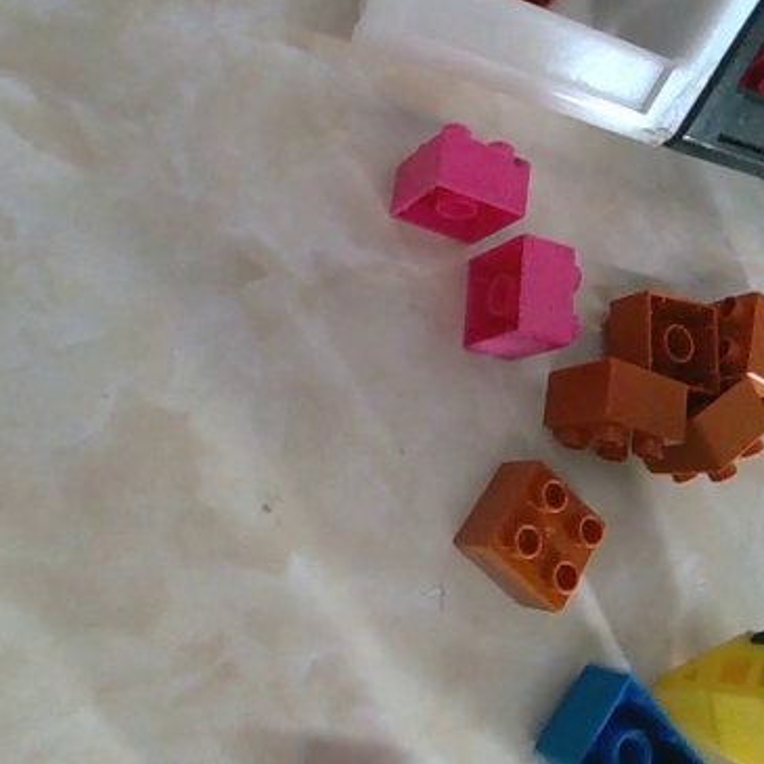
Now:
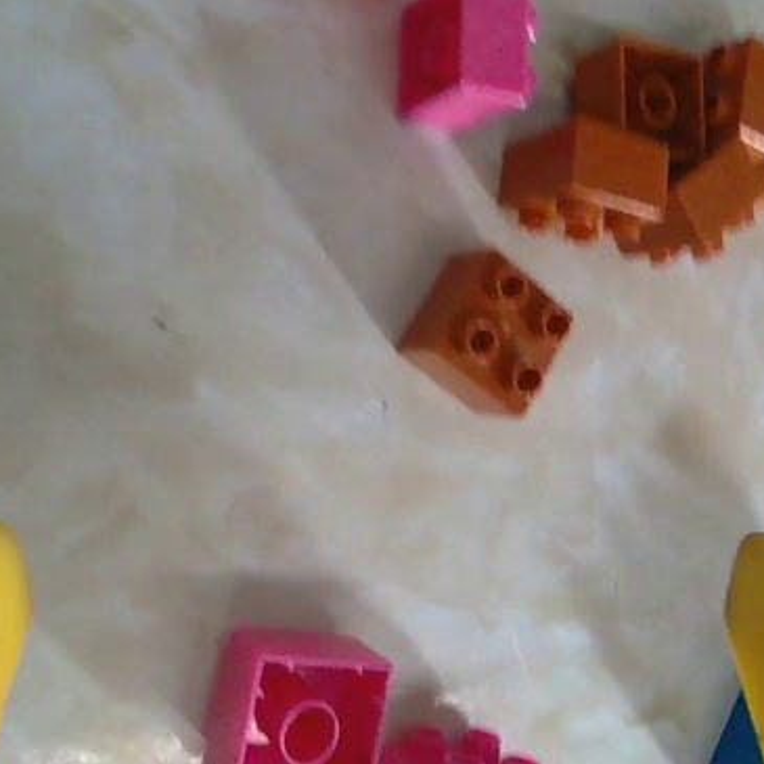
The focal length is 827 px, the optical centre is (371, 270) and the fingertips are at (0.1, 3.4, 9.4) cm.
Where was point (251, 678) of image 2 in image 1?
out of view
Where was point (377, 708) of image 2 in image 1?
out of view
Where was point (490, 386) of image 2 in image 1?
[533, 580]
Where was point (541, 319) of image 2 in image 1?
[578, 523]
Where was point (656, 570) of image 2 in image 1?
out of view
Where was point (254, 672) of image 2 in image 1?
out of view
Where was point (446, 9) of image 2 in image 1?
[509, 265]
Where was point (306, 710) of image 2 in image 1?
out of view
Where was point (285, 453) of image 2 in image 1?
[357, 628]
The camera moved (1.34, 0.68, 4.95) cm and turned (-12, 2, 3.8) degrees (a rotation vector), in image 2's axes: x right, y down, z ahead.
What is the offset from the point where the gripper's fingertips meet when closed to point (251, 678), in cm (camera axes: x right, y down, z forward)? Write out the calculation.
In image 1: out of view, so can't triangulate
Depth by eye: about 16.5 cm
Right of the camera = (x - centre x) * depth / focal length = (251 - 371) * 16.5 / 827 = -2.4 cm
Down from the camera = (y - centre y) * depth / focal length = (678 - 270) * 16.5 / 827 = 8.1 cm
Offset = (right, down, depth) - fingertips = (-2.4, 8.1, 16.5) - (0.1, 3.4, 9.4) = (-2.5, 4.7, 7.1) cm
If I closed now, would that point be between the fingertips? no
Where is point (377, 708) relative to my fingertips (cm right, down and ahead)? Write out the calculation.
In image 1: out of view, so can't triangulate
Depth by eye: about 17.5 cm
Right of the camera = (x - centre x) * depth / focal length = (377 - 371) * 17.5 / 827 = 0.1 cm
Down from the camera = (y - centre y) * depth / focal length = (708 - 270) * 17.5 / 827 = 9.3 cm
Offset = (right, down, depth) - fingertips = (0.1, 9.3, 17.5) - (0.1, 3.4, 9.4) = (0.0, 5.9, 8.1) cm
If I closed now, would that point be between the fingertips? no
